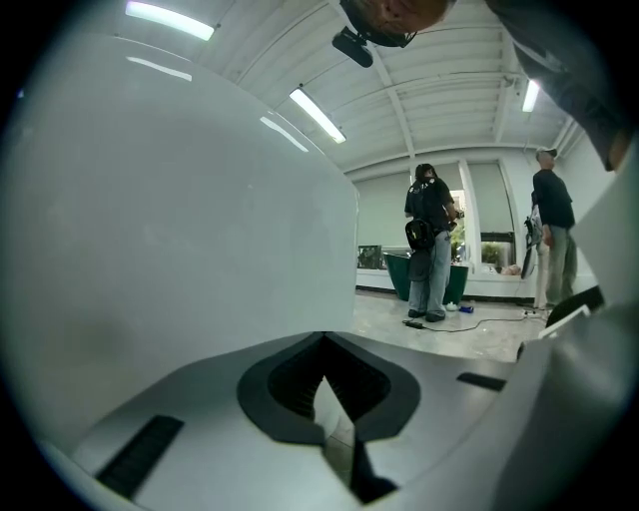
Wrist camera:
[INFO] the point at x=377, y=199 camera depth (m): 3.16
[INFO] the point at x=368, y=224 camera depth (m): 3.26
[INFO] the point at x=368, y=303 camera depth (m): 1.82
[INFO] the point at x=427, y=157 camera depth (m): 2.33
